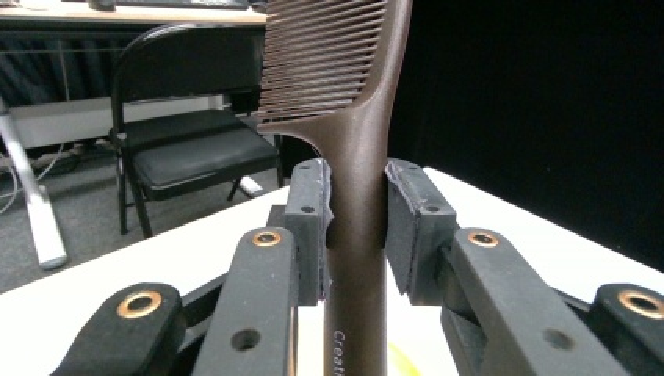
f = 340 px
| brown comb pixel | <356, 148> |
